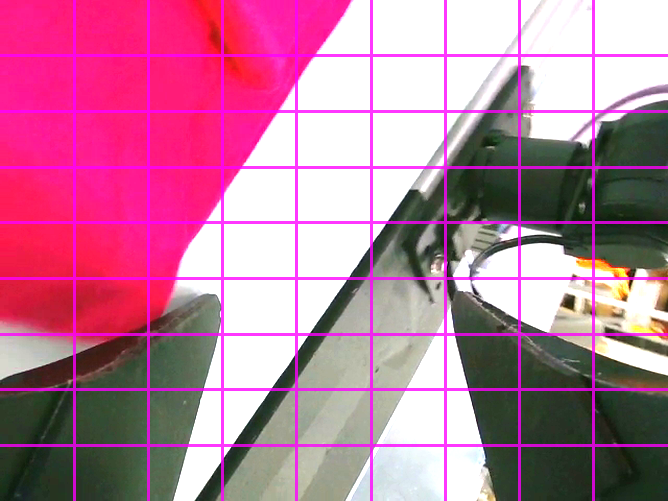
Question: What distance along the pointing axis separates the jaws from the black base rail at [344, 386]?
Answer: around 0.010 m

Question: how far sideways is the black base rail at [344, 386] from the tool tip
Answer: right 0.006 m

